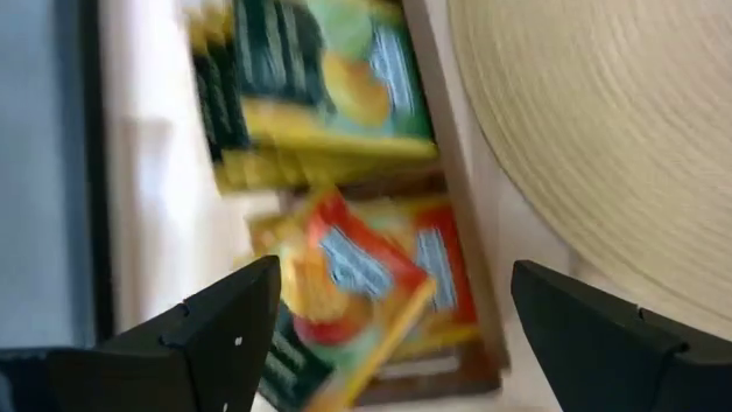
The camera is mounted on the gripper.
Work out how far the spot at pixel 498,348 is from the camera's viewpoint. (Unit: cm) Depth: 14.4 centimeters.
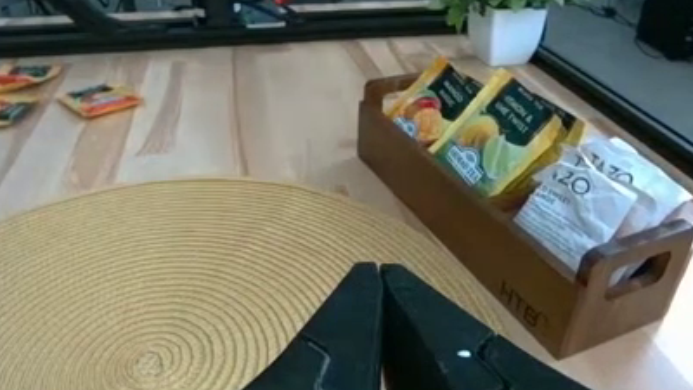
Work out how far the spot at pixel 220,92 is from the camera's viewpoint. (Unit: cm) Depth: 58.8 centimeters.
